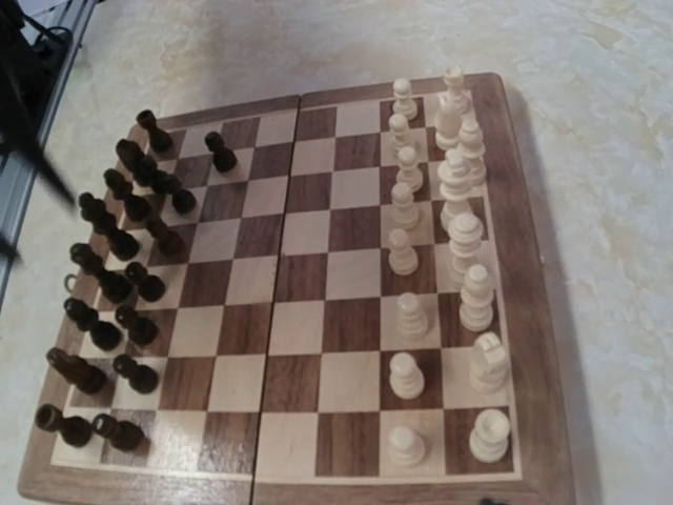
Operator: Checking: how far is the surface at [396, 134] from the surface at [566, 408], in centimetres? No need to be exact. Number only.
Robot: 18
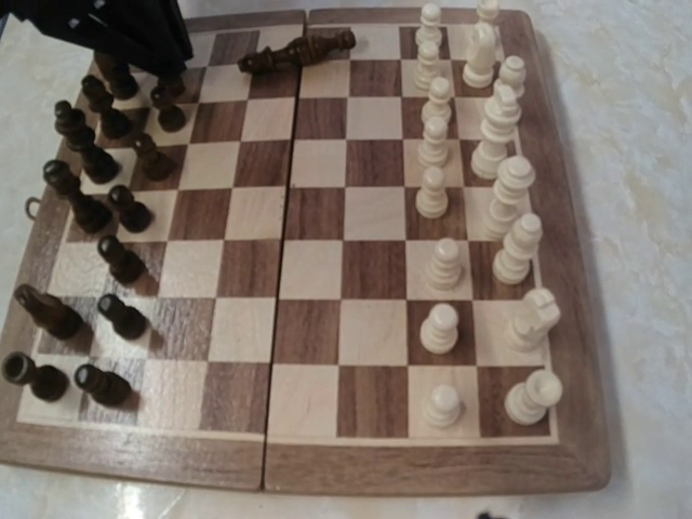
Operator: Checking: how far is the surface at [130, 157] from the surface at [42, 95], in centimetres? No need to be exact. Number only.
Robot: 13
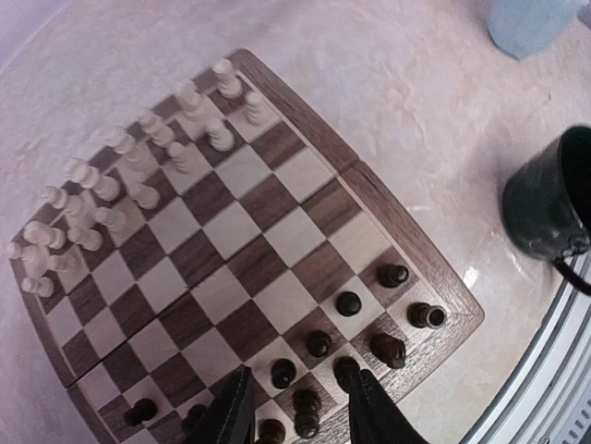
Operator: Checking: how far is the surface at [110, 346] from the surface at [579, 263], in centimetres? No need to be exact. Number only.
Robot: 40
